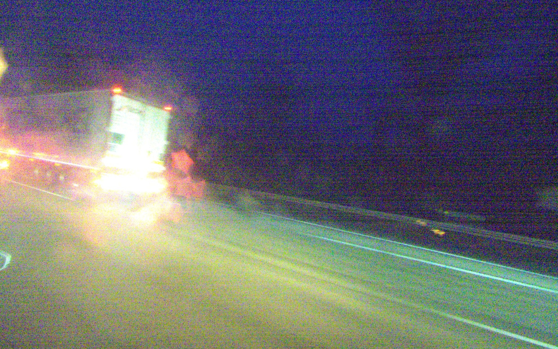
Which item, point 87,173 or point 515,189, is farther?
point 515,189

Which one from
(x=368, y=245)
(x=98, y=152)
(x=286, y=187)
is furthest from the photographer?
(x=286, y=187)

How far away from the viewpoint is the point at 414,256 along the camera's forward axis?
7.89 meters

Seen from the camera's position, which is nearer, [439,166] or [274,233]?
[274,233]

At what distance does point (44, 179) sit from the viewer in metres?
12.9

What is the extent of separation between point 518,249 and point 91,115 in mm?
17453

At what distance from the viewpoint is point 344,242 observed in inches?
341

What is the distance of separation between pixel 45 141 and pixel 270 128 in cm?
1825

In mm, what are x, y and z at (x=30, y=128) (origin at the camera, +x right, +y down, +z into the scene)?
(-12157, -2495, 13933)

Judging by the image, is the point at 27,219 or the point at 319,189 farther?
the point at 319,189

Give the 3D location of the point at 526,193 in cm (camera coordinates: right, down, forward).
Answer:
(1531, 65, 1785)

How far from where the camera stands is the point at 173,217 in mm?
9070

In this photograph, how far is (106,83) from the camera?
34.3 feet

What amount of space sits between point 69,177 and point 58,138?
195 centimetres

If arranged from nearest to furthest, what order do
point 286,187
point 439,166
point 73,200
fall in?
point 73,200 → point 439,166 → point 286,187

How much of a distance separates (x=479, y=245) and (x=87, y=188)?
52.6 ft

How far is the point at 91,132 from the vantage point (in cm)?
1100

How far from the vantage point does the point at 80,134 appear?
11.4 m

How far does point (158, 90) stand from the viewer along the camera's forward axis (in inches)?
417

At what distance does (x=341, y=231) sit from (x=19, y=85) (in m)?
51.9

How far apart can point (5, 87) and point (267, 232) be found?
51.4 metres

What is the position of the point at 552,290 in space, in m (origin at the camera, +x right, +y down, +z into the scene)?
(5.94, 2.27, 6.26)

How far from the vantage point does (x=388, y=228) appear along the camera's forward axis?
14118mm
